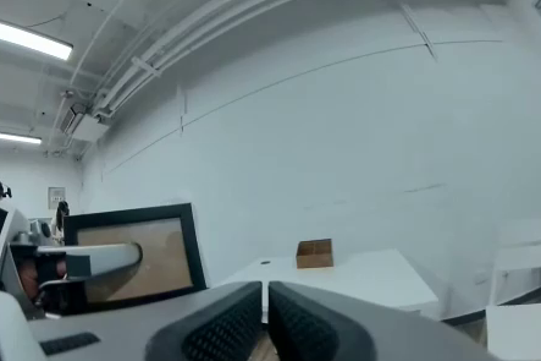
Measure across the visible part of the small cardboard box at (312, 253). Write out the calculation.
Actual size ≈ 20.8 cm
Edge pixels: (295, 255), (332, 252)
Size in the image = sqrt((332 - 295)^2 + (255 - 252)^2) = 37 px
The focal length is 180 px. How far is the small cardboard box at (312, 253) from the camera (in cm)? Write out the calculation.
Distance = focal length * actual size / size in the image = 180 * 20.8 / 37 = 101.2 cm
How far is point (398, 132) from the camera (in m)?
1.087
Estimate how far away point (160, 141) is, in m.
2.187
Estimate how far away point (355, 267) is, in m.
0.819
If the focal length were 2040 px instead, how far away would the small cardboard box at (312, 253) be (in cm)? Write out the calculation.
Distance = focal length * actual size / size in the image = 2040 * 20.8 / 37 = 1146.8 cm
